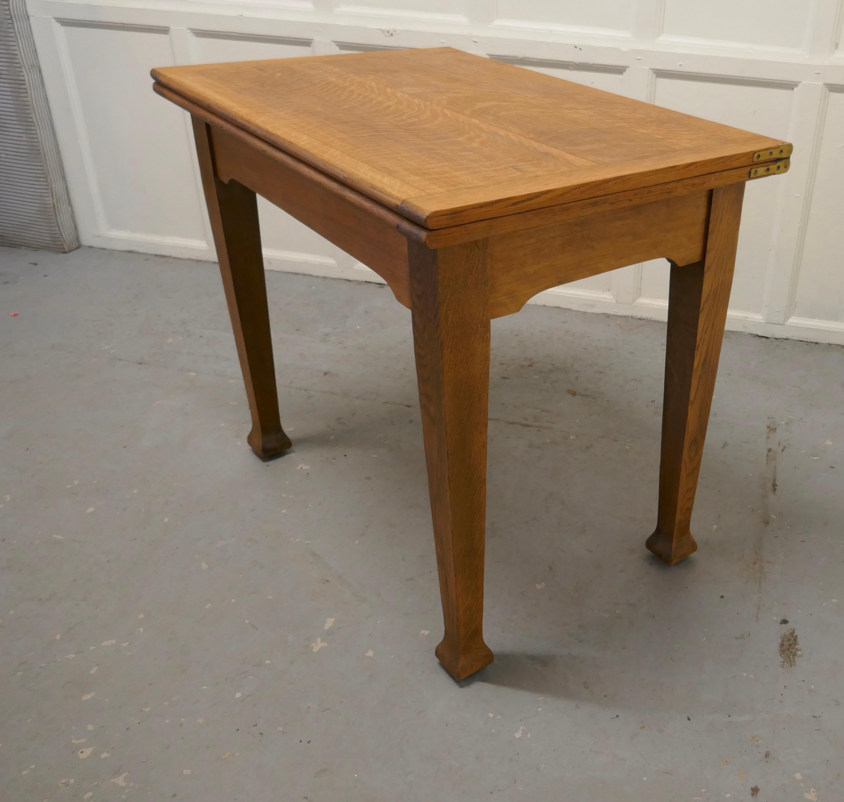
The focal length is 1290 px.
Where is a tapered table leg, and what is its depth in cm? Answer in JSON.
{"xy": [453, 433], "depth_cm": 200.9}
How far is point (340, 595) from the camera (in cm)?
244.0
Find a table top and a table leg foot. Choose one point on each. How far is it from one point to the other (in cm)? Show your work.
Table top: pixel (461, 128), depth ≈ 215.7 cm
Table leg foot: pixel (462, 658), depth ≈ 221.8 cm
Gap in the image plane ≈ 89.9 cm
Depth gap = 221.8 - 215.7 = 6.1 cm
Distance = sqrt(gap in the image plane^2 + depth gap^2) = sqrt(89.9^2 + 6.1^2) = 90.1 cm
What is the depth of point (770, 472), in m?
2.758
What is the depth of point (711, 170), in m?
1.993
